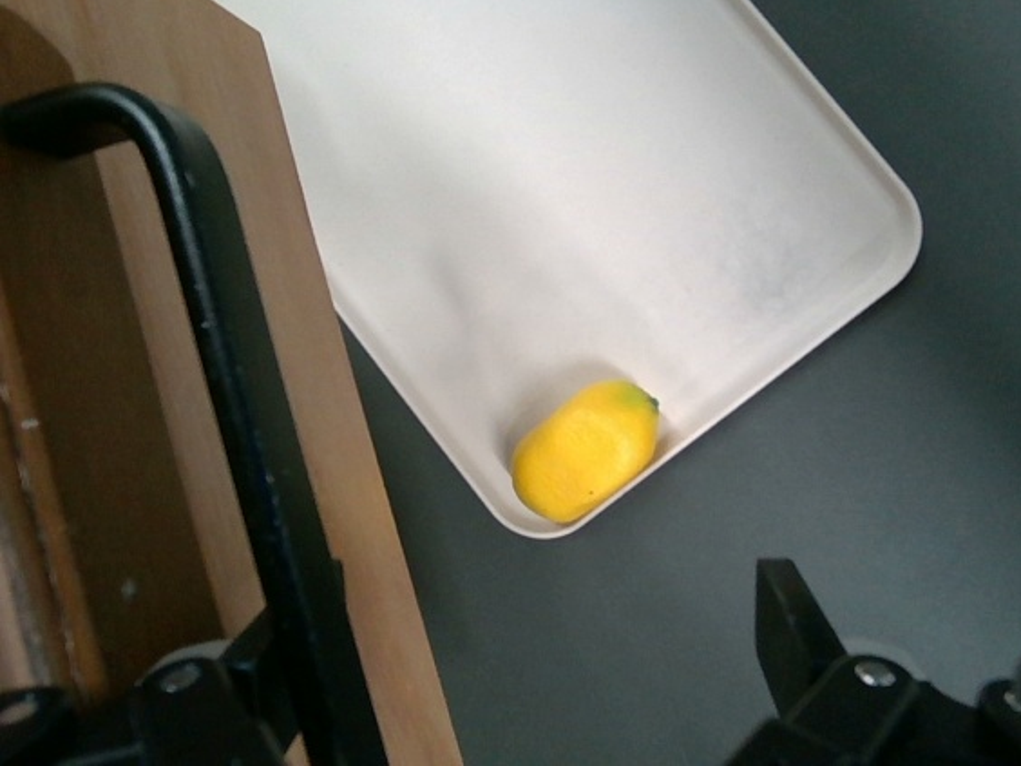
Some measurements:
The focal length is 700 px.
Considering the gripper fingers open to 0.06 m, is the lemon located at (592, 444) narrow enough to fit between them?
yes

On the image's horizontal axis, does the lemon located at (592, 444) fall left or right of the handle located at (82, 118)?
right

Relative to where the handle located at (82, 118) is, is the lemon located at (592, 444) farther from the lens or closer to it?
farther

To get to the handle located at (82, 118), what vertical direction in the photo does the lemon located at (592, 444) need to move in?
up

